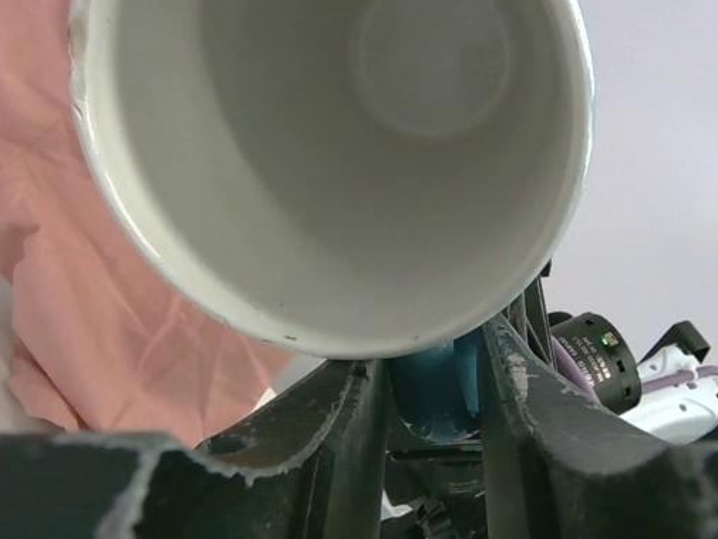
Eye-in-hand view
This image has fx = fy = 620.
**Estimate, in the real 3D scene, the distance from the spot at pixel (394, 489) to the spot at pixel (585, 434).**
~27.6 centimeters

**How far is the spot at pixel (256, 285) from me, looking through this camera?**
It's 11.3 centimeters away.

**Is the spot at pixel (282, 123) further back in the scene than the spot at pixel (394, 489)? Reply YES or NO.**
NO.

**depth of the spot at pixel (381, 111)**
16.2 centimeters, roughly.

**Find the distance between the spot at pixel (585, 434) and the camera.**
The camera is 7.3 centimeters from the spot at pixel (585, 434).

**What's the length of the vector from the spot at pixel (337, 41) to the spot at pixel (256, 285)?**
About 6.6 centimeters.

**The spot at pixel (204, 226) is less than 20 centimeters from camera, true? Reply YES or NO.**
YES.

